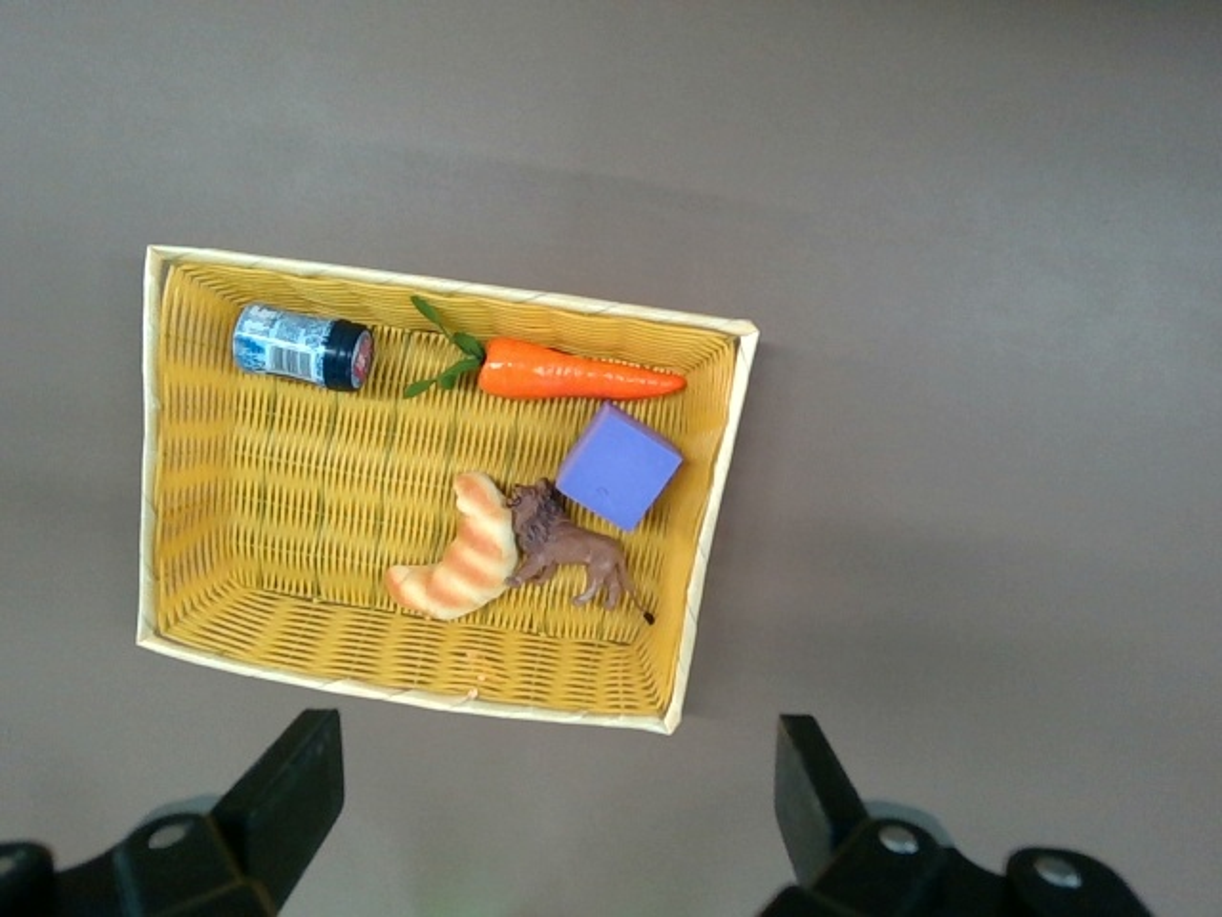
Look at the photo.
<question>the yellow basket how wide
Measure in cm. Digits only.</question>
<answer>38.5</answer>
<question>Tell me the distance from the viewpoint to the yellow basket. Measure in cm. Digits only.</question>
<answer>50.6</answer>
